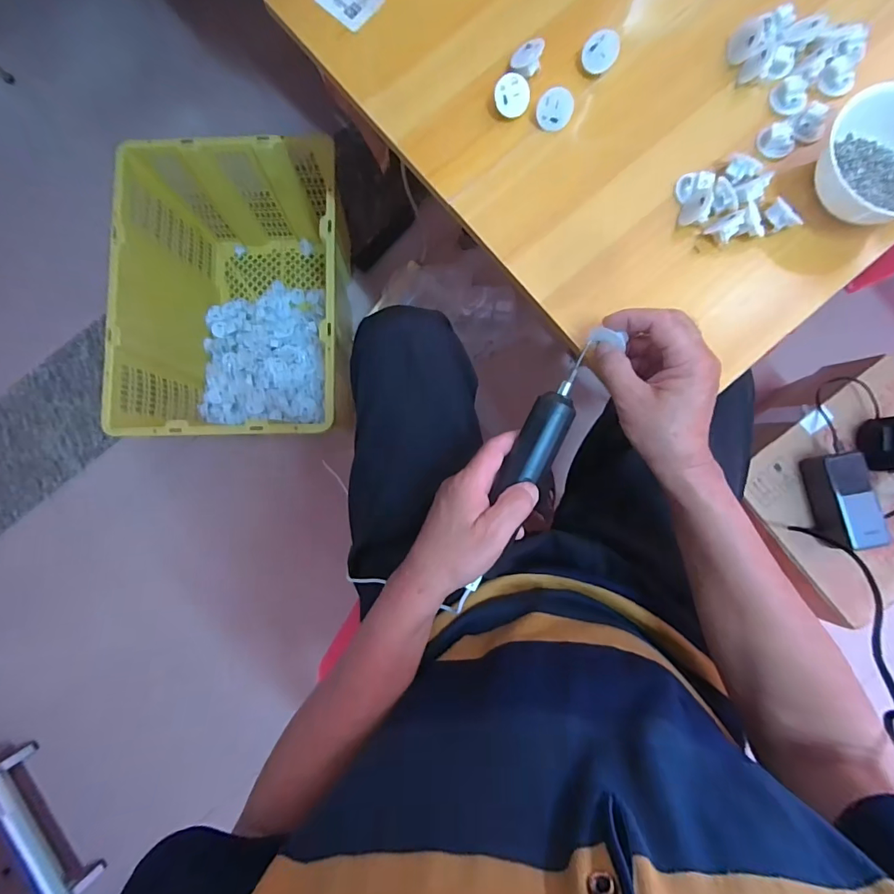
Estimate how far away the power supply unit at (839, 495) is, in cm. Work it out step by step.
Endpoints: (827, 454), (858, 551)
Physical span ≈ 14.2 cm
Span in the image = √((858 − 827)² + (551 − 454)²) = 102 px
Focal length ≈ 440 px
Depth = focal length × physical span ÷ span in the image = 440 × 14.2 ÷ 102 = 61.3 cm
